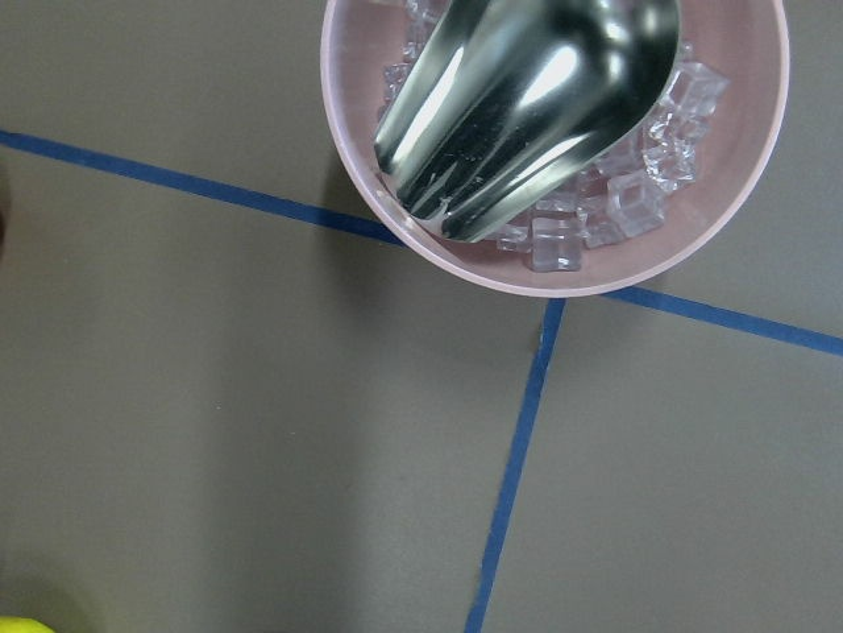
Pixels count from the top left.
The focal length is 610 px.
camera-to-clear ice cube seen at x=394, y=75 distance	31.3 cm
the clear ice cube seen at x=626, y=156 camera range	30.5 cm
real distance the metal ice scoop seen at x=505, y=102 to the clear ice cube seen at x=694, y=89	9.9 cm
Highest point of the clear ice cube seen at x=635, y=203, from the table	5.5 cm
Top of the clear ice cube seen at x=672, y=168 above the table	5.3 cm
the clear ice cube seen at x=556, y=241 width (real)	2.5 cm
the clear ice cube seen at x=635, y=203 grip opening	2.7 cm
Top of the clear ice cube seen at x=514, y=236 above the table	5.0 cm
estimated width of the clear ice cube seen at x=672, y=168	2.2 cm
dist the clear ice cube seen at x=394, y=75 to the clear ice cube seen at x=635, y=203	13.8 cm
